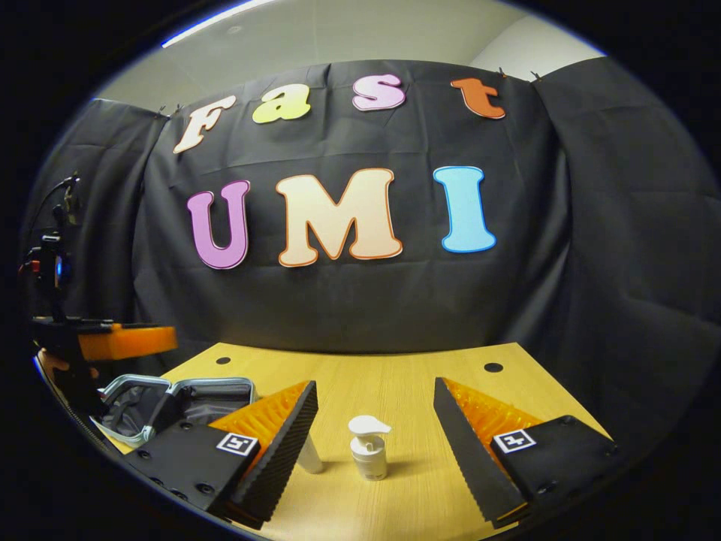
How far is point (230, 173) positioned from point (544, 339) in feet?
4.854

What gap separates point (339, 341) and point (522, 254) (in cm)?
72.4

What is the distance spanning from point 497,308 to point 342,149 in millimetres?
848

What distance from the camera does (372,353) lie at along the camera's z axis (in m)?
0.797

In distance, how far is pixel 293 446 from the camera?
8.3cm

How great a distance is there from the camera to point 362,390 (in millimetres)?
585

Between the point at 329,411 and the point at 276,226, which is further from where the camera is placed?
the point at 276,226

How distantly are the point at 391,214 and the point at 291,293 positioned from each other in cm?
44.1

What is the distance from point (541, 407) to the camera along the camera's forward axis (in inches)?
14.10

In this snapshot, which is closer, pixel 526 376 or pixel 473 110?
pixel 526 376

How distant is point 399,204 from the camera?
2.489 ft

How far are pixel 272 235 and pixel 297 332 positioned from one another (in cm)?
38.9

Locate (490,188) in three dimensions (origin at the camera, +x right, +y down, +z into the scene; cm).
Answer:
(45.0, -33.1, 72.6)

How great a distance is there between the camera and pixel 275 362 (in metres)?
0.763

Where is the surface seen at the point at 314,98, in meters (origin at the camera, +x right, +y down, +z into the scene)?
(-0.228, -0.886, 0.824)

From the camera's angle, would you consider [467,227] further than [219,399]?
Yes

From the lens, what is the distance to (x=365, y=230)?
74.6 centimetres

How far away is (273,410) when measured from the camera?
103 millimetres

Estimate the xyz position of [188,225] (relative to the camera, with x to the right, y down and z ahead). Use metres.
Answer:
(-0.735, -0.219, 0.832)

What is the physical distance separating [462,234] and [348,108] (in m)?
0.754

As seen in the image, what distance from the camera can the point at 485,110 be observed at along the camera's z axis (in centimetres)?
76.8
